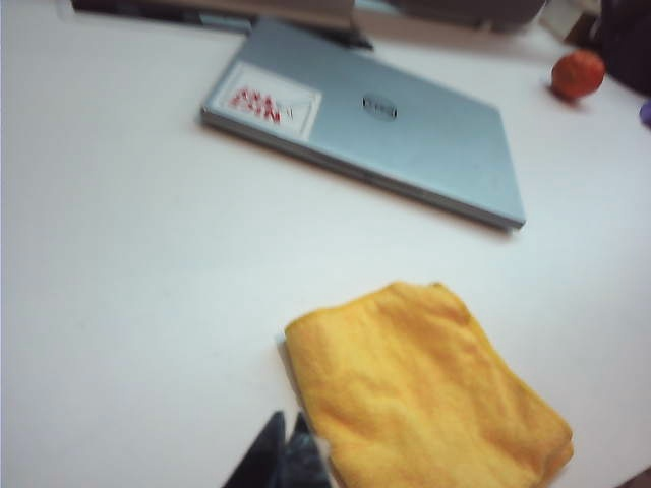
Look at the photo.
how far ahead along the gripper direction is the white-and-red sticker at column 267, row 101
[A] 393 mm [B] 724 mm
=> [A] 393 mm
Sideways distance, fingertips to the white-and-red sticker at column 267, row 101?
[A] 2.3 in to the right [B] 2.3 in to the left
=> [B] 2.3 in to the left
